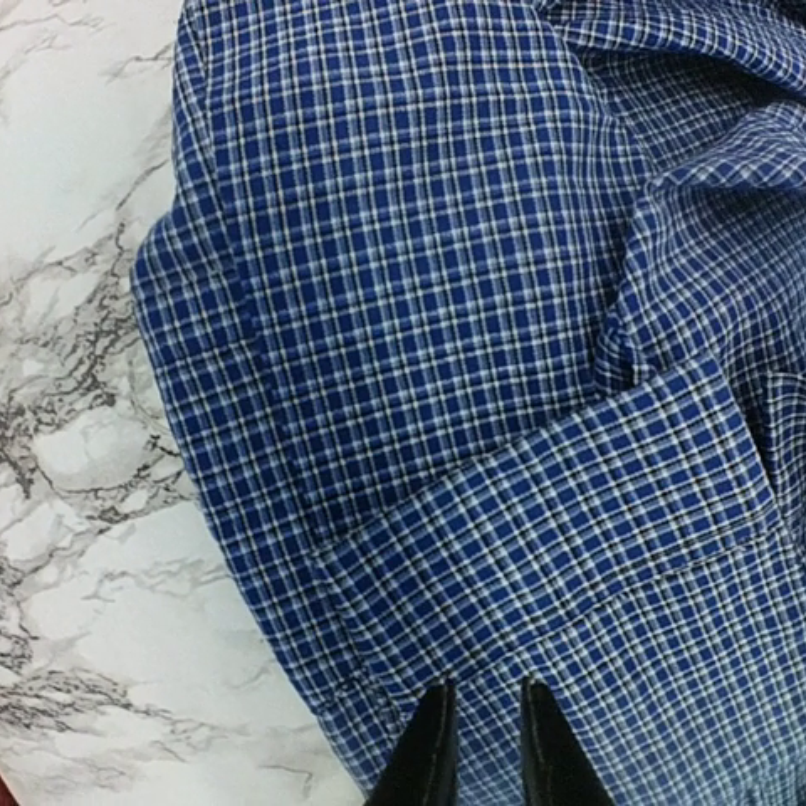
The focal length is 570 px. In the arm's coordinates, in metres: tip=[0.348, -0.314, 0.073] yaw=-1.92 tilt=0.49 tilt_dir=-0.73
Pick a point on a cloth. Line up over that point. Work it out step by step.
Cloth: pixel (534, 301)
Going straight down, the gripper lands at: (453, 624)
Error right in the image: about 0.021 m
Error up in the image: about 0.082 m
Image right, in the arm's axes = (cos(yaw), sin(yaw)) = (cos(-1.92), sin(-1.92)) = (-0.342, -0.940)
Image up, in the arm's axes = (-sin(yaw), cos(yaw)) = (0.940, -0.342)
Move = error right * image right + error up * image up = 0.021 * (-0.342, -0.940) + 0.082 * (0.940, -0.342) = (0.070, -0.048) m
Target = tip + move = (0.348, -0.314) + (0.070, -0.048) = (0.418, -0.362) m
Distance to move = sqrt(0.070^2 + (-0.048)^2) = 0.085 m
Lined up already (within 0.02 m)? 0.085 >= 0.02, so no
